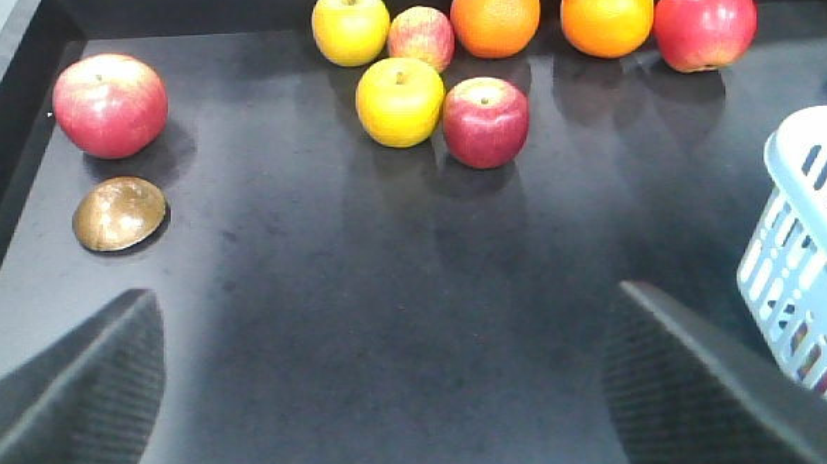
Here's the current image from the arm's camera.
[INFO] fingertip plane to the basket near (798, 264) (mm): 276
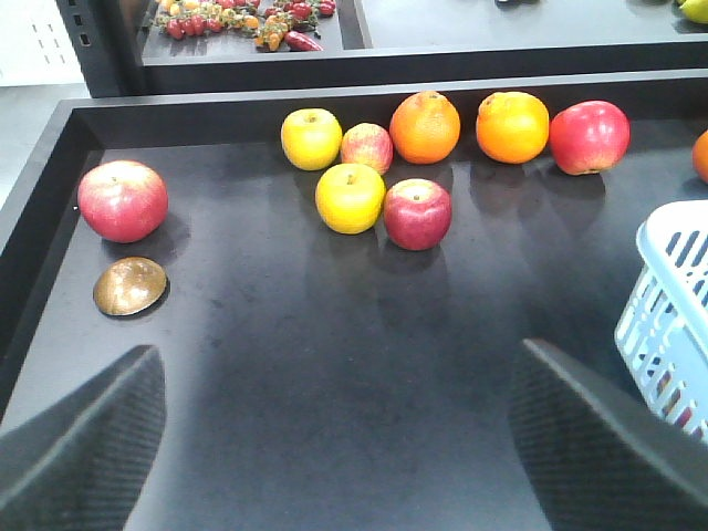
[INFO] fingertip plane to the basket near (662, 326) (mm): 275
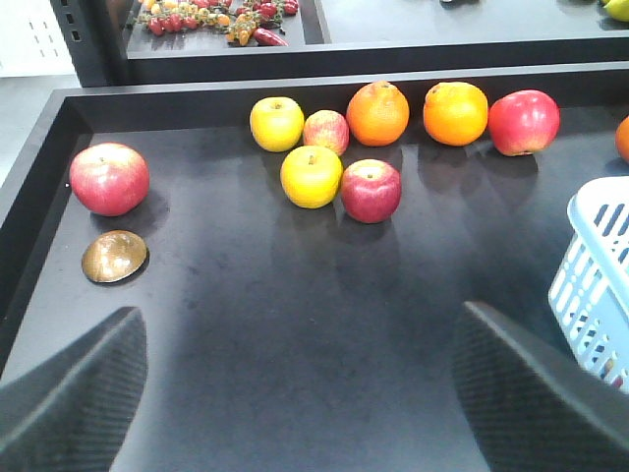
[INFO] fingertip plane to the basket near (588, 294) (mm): 275
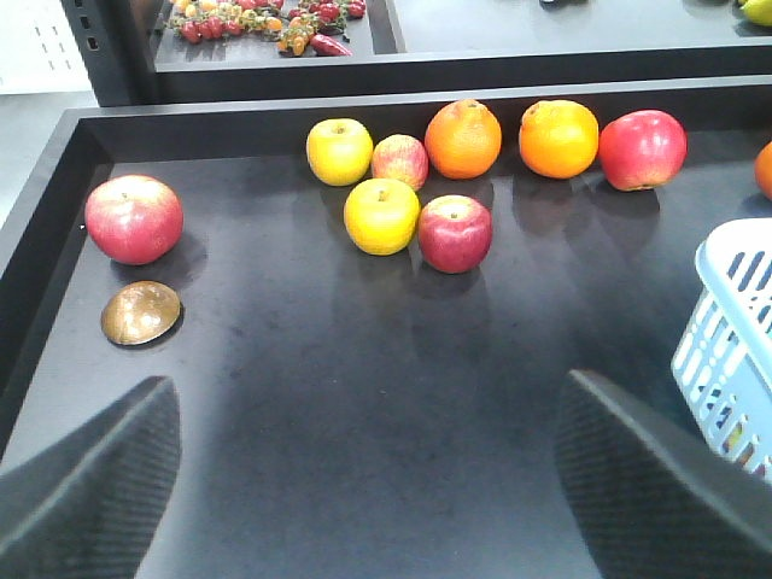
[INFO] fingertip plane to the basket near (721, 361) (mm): 275
